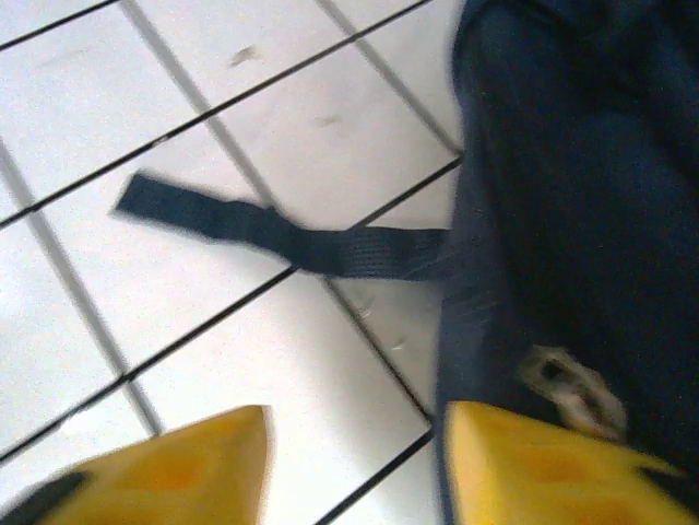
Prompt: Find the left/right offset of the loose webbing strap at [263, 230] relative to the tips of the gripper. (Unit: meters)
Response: 0.045 meters to the left

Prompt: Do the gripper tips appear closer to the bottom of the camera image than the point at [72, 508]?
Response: no

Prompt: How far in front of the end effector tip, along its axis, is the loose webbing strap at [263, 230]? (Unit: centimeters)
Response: 13.1 centimeters

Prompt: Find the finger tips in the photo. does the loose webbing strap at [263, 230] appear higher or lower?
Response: higher

